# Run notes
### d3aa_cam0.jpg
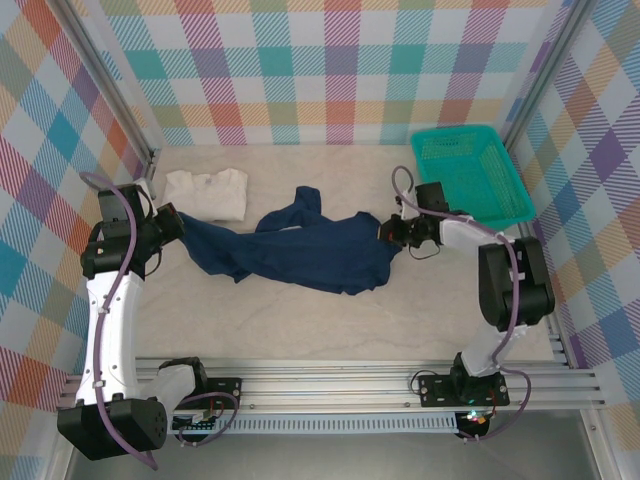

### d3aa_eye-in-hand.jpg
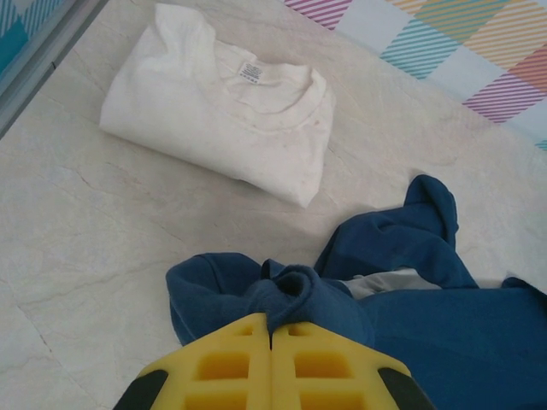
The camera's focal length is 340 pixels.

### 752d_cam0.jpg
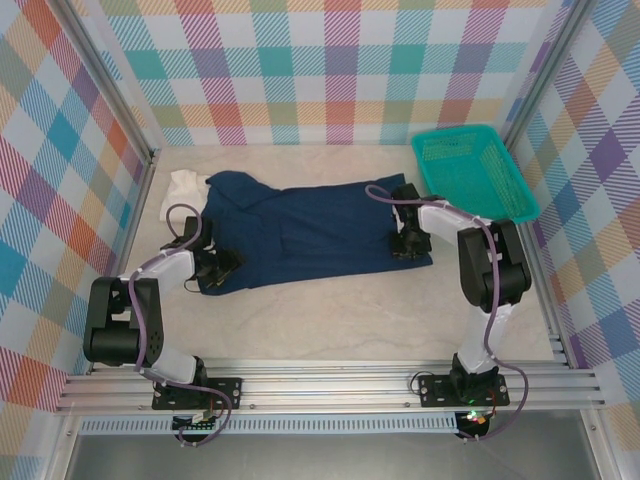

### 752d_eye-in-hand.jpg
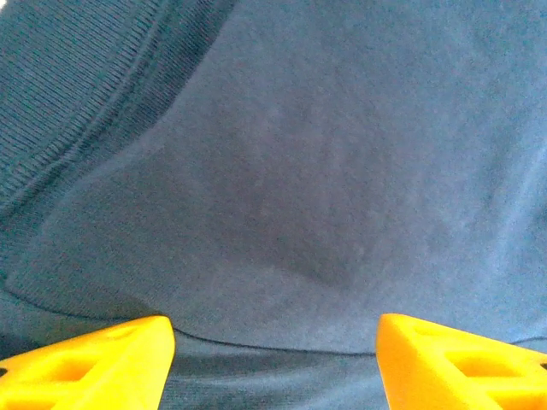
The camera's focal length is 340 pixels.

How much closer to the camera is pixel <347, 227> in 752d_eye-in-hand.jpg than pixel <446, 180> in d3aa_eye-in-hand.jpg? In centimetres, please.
39.4 cm
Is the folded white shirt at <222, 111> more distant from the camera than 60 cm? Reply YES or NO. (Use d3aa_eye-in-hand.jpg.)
NO
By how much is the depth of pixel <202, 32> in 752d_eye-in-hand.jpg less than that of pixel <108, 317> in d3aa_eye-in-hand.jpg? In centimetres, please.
22.5 cm
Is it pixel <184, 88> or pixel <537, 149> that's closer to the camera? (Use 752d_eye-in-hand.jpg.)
pixel <184, 88>
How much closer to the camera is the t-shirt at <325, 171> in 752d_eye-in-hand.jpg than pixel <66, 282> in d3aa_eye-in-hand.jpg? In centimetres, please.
20.1 cm
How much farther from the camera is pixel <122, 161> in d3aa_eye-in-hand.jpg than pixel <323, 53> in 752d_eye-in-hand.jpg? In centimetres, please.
26.1 cm
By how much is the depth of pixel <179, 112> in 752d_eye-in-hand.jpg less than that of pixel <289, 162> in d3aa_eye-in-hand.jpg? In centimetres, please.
29.8 cm
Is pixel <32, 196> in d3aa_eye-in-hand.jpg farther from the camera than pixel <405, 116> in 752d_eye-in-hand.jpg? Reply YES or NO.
YES
